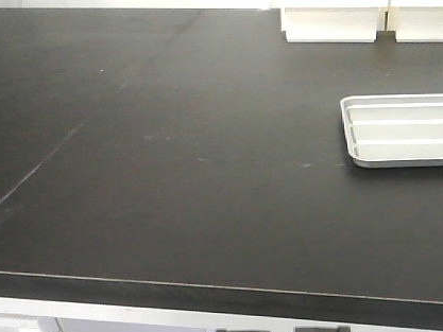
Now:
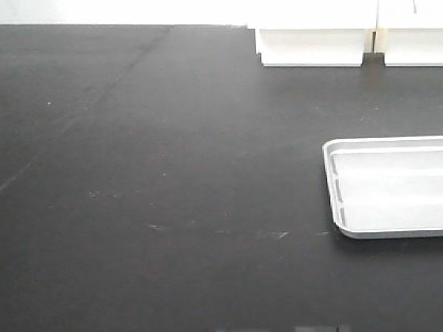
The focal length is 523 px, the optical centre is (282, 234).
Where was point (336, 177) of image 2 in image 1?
[351, 125]
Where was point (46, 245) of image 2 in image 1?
[115, 171]
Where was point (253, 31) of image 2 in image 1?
[278, 11]
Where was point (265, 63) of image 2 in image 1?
[288, 39]
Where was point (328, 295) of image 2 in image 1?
[344, 204]
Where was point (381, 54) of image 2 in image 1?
[393, 32]
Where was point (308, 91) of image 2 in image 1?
[327, 62]
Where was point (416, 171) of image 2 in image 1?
[420, 120]
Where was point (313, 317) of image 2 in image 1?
[332, 218]
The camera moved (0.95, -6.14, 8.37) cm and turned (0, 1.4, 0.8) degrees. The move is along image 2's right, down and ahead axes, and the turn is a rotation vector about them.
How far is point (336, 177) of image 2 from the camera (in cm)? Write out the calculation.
In image 1: (351, 125)
Lens distortion: small
With the camera's turn undone = (351, 125) rotated by (0, -1.4, -0.8) degrees = (337, 124)
Disparity in y = 124 - 177 = -53 px
Pixels from centre = 124 - 234 = -110 px
Depth = (focal length * move down - pixels from centre * move ahead) / disparity = (523 * (-6.14) - (-110) * 8.37) / (-53) = (-3211.22 - (-920.7)) / (-53) = -2290.52 / (-53) = 43.2 cm
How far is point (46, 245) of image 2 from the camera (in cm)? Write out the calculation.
In image 1: (115, 171)
Lens distortion: small
With the camera's turn undone = (115, 171) rotated by (0, -1.4, -0.8) degrees = (100, 173)
Disparity in y = 173 - 245 = -72 px
Pixels from centre = 173 - 234 = -61 px
Depth = (focal length * move down - pixels from centre * move ahead) / disparity = (523 * (-6.14) - (-61) * 8.37) / (-72) = (-3211.22 - (-510.57)) / (-72) = -2700.65 / (-72) = 37.5 cm
